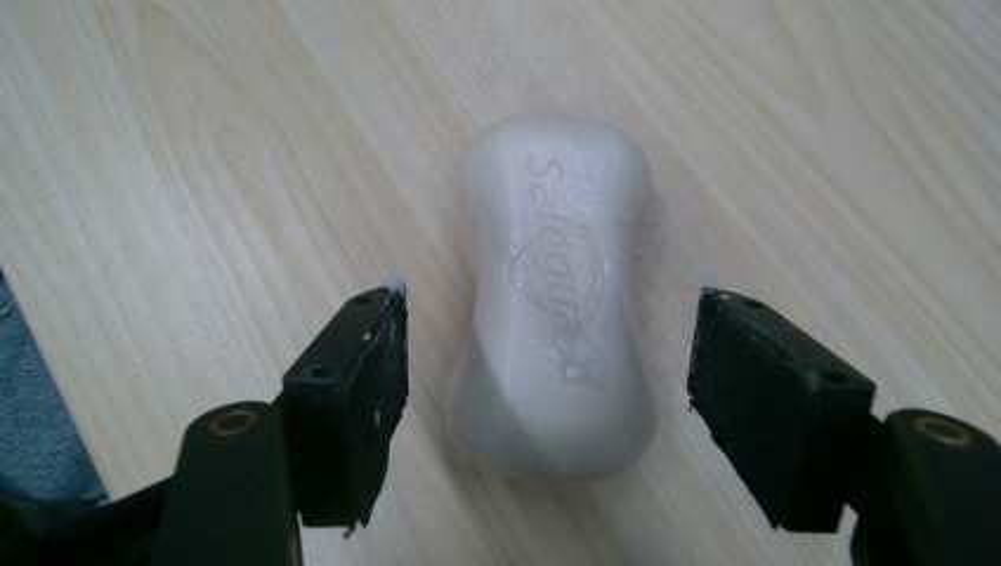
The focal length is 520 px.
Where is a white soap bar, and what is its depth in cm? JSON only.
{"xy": [551, 404], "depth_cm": 11.4}
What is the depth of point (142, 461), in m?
0.136
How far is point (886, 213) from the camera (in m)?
0.161
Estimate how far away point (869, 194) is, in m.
0.162
